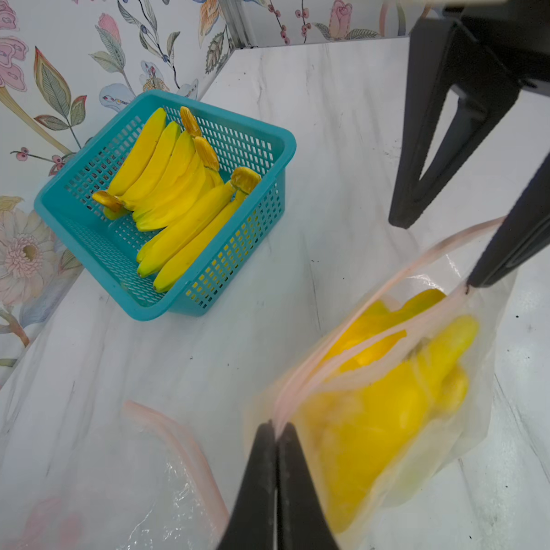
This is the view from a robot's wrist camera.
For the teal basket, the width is 26.2 cm.
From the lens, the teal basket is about 35.7 cm away.
